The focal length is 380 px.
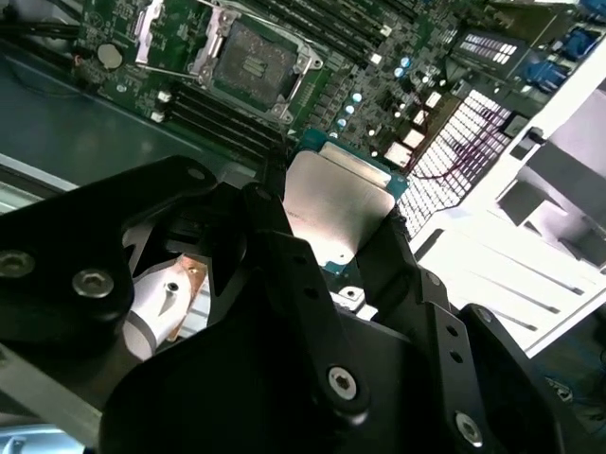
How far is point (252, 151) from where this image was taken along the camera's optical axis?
1.204 ft

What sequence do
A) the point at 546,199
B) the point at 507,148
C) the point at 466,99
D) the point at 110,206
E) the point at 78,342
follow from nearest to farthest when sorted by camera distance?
the point at 78,342
the point at 110,206
the point at 507,148
the point at 466,99
the point at 546,199

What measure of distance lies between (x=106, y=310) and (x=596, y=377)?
249.2cm

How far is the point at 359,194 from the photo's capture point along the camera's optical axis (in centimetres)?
14.0

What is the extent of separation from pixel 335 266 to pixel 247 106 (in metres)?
0.232

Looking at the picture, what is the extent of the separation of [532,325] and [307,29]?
497 mm

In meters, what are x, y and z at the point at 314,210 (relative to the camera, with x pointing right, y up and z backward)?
(0.005, 0.006, -0.144)

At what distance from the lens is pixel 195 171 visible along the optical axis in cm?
10.6

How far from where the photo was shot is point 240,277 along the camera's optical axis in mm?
94

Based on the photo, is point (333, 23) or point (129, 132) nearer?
point (333, 23)

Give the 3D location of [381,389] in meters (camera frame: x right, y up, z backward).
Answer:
(0.015, -0.032, -0.072)

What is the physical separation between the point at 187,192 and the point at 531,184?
41.2 centimetres

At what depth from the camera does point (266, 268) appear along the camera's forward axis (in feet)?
0.271

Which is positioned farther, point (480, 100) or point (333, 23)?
point (333, 23)

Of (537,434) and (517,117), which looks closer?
(537,434)

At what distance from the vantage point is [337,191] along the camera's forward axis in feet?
0.458

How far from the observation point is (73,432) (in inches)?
2.37

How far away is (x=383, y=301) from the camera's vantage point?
0.128 meters

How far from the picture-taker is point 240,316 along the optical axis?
0.250 ft

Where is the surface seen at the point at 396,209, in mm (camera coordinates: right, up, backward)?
(38, 6, -150)

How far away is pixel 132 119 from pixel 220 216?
294mm

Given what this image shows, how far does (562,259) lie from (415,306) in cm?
46.8

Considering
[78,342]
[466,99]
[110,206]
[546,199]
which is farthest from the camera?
[546,199]
